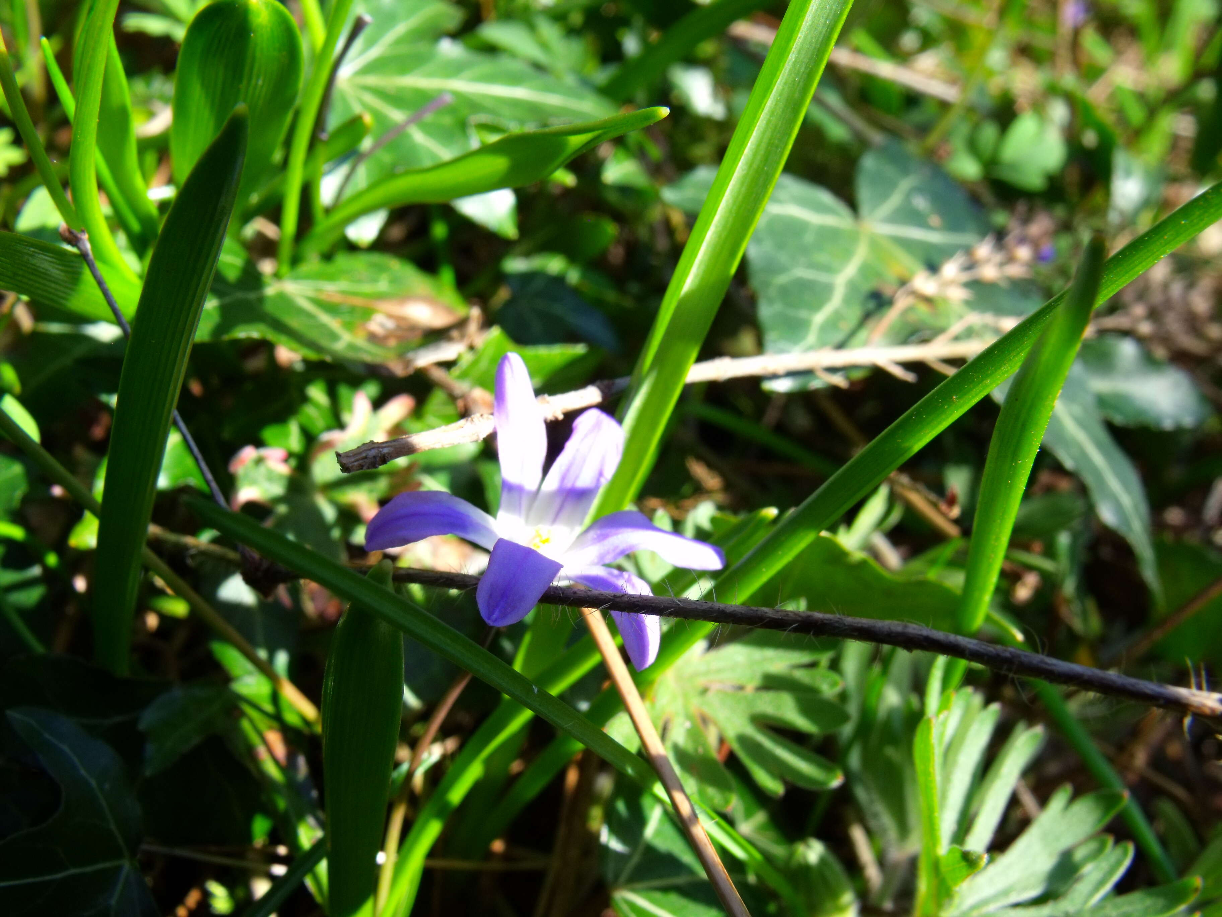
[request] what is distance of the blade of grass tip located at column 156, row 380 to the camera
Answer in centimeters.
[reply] 11.2 cm
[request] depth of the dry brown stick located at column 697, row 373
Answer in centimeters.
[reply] 14.7 cm
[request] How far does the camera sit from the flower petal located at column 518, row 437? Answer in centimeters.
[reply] 11.9 cm
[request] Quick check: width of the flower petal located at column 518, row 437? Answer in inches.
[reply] 0.2 in
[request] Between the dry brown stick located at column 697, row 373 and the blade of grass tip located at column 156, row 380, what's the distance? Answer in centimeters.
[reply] 6.7 cm
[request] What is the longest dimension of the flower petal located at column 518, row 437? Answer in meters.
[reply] 0.018 m
